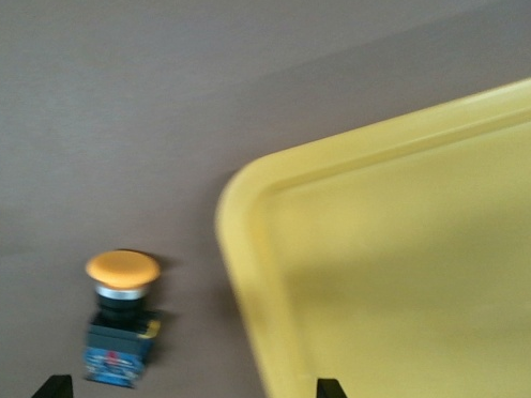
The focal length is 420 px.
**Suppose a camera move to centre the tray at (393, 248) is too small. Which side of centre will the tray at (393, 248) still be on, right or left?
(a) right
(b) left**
a

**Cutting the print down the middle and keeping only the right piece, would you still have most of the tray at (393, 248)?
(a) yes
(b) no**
a

